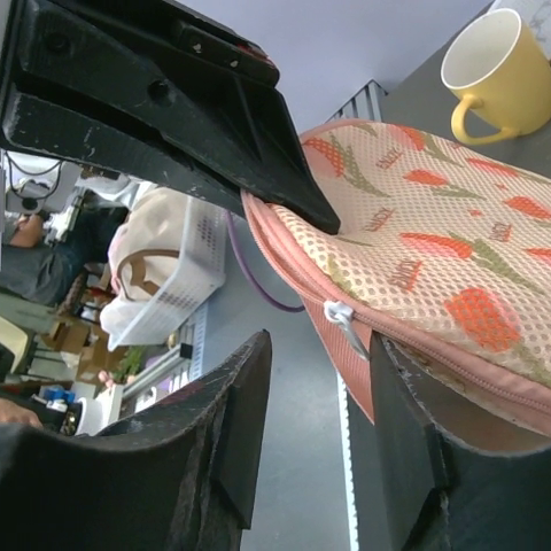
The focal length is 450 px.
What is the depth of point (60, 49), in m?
0.14
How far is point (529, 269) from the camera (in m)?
0.14
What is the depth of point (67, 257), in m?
3.09
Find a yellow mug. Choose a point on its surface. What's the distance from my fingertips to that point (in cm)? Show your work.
Where the fingertips would meet: at (320, 340), depth ≈ 14.9 cm
Yellow mug: at (498, 69), depth ≈ 38.4 cm
Ahead = object depth - fingertip depth = 38.4 - 14.9 = 23.5 cm
Right of the fingertips ≈ 14.8 cm
Down from the fingertips ≈ -20.1 cm
Distance = √(ahead² + right² + down²) = √(23.5² + 14.8² + (-20.1)²) = 34.3 cm
